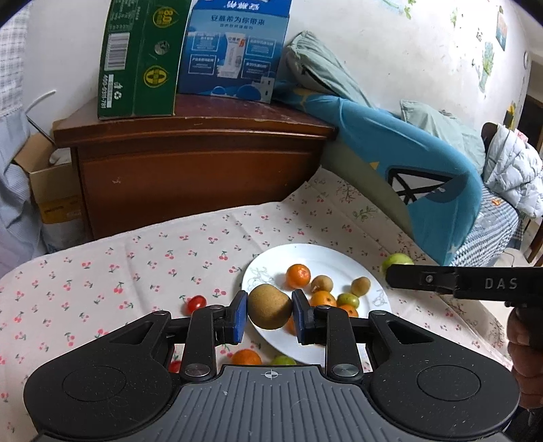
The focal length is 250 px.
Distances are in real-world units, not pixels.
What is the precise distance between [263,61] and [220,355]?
595mm

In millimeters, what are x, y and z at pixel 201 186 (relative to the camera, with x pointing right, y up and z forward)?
(-122, 83, 421)

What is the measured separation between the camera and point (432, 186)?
0.312 m

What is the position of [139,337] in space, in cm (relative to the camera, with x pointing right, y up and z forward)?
(-5.0, -3.8, 8.0)

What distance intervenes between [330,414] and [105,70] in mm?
393

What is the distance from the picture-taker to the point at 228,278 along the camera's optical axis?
0.329 meters

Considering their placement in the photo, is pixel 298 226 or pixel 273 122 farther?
pixel 298 226

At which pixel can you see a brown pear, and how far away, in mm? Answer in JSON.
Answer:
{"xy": [269, 307], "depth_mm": 137}

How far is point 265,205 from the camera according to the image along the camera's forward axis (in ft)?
1.553

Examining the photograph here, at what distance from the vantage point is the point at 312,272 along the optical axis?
0.364m

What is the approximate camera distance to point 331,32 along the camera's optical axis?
0.684 metres

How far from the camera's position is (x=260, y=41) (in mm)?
467

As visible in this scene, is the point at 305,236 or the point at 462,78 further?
the point at 462,78

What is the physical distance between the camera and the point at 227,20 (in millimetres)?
430

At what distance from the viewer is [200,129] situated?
0.341 meters

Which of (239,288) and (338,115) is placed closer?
(239,288)

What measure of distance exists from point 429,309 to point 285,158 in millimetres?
374

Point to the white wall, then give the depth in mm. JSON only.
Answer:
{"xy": [390, 51], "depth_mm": 802}

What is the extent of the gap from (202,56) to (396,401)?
668mm

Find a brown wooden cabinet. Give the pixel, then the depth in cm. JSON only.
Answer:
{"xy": [190, 169], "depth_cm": 39.1}
